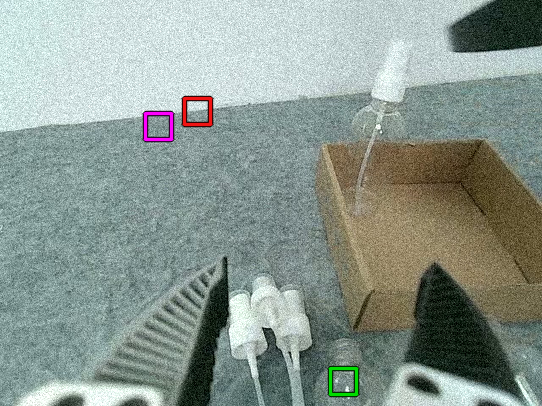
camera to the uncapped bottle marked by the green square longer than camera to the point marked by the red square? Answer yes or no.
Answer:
No
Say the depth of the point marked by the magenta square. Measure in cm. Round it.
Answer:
Somewhere near 50 centimeters.
